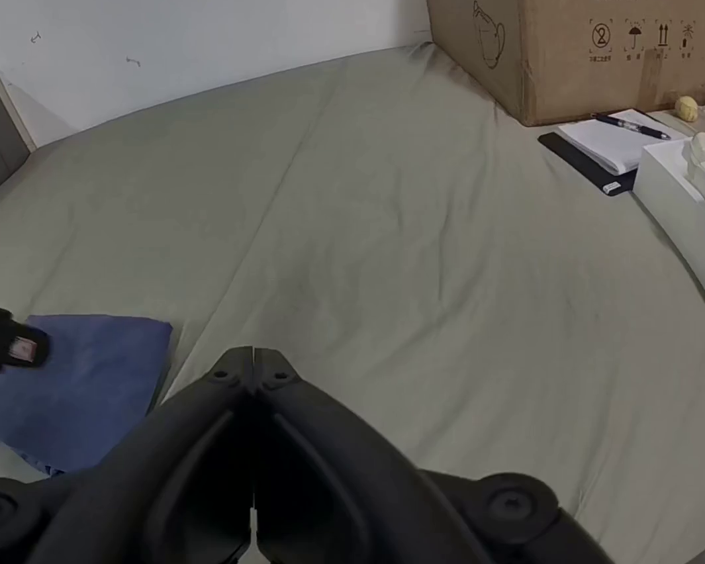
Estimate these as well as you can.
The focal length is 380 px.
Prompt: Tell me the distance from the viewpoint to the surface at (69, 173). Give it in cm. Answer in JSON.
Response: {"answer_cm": 73.6}

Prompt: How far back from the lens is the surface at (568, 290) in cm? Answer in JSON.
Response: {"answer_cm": 34.3}

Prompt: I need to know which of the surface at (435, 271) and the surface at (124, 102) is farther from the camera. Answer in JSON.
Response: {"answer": "surface at (124, 102)"}

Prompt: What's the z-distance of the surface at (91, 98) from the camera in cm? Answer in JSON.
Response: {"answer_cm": 94.6}

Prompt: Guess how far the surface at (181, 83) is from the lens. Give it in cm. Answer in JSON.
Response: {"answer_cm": 96.8}

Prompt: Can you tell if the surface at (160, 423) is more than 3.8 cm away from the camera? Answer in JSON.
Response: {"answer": true}

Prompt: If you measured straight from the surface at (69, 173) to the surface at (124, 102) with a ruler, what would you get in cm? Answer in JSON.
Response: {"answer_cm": 41.1}

